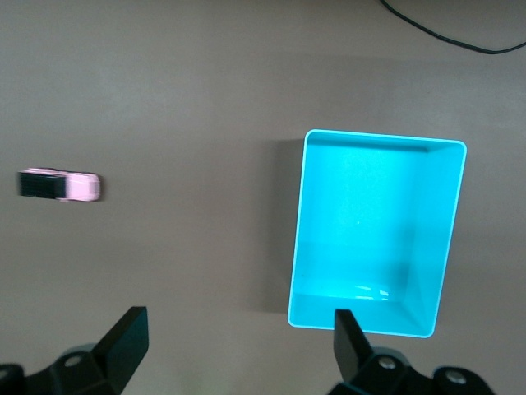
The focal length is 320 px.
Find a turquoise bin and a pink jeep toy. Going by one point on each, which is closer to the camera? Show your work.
Turquoise bin: pixel (440, 239), depth ≈ 49.1 cm
Pink jeep toy: pixel (59, 185), depth ≈ 54.6 cm
Compare the depths: 49.1 < 54.6
Closer: turquoise bin
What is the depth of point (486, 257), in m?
0.56
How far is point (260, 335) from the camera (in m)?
0.60
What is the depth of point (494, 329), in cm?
57.8
